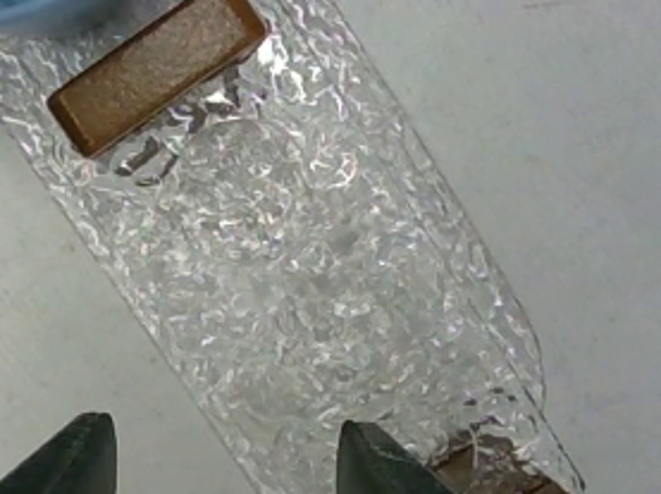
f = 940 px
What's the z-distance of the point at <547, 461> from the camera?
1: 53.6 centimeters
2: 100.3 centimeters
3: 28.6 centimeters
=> 3
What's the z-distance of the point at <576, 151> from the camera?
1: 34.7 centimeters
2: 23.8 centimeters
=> 1
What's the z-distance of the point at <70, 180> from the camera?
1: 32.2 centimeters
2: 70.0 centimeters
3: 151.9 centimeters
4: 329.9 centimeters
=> 1
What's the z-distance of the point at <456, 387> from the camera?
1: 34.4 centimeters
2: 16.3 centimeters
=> 1
